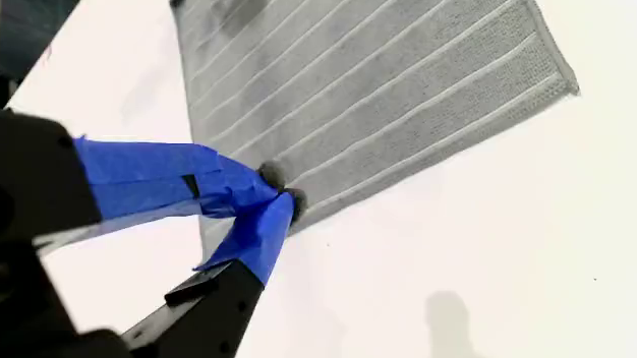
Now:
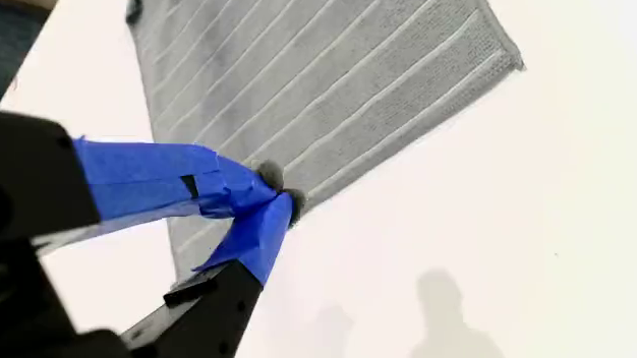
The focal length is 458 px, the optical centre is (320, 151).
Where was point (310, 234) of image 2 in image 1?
[343, 231]
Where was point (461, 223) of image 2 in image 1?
[499, 237]
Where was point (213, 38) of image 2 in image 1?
[258, 30]
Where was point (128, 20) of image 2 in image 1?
[172, 3]
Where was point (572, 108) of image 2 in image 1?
[622, 138]
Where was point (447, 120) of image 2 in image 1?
[493, 136]
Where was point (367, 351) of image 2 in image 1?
[392, 349]
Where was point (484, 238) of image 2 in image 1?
[521, 254]
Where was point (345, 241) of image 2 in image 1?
[378, 242]
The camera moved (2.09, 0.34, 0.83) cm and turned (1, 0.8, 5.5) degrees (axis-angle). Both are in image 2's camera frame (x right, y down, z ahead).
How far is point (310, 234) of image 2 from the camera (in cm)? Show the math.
Same point in image 1: (343, 231)
Lens distortion: small
Corrected for the turn = (343, 231) rotated by (-1, -0.8, -5.5) degrees = (345, 237)
Shift in x = 345 − 310 = 35 px
Pixels from centre = 345 − 320 = 25 px
Depth = (focal length × move right − pixels from centre × move ahead) ÷ shift = (458 × 2.09 − 25 × 0.83) ÷ 35 = (957.22 − 20.75) ÷ 35 = 936.47 ÷ 35 = 26.8 cm
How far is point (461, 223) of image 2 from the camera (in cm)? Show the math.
Same point in image 1: (499, 237)
Lens distortion: small
Corrected for the turn = (499, 237) rotated by (-1, -0.8, -5.5) degrees = (500, 228)
Shift in x = 500 − 461 = 39 px
Pixels from centre = 500 − 320 = 180 px
Depth = (focal length × move right − pixels from centre × move ahead) ÷ shift = (458 × 2.09 − 180 × 0.83) ÷ 39 = (957.22 − 149.4) ÷ 39 = 807.82 ÷ 39 = 20.7 cm
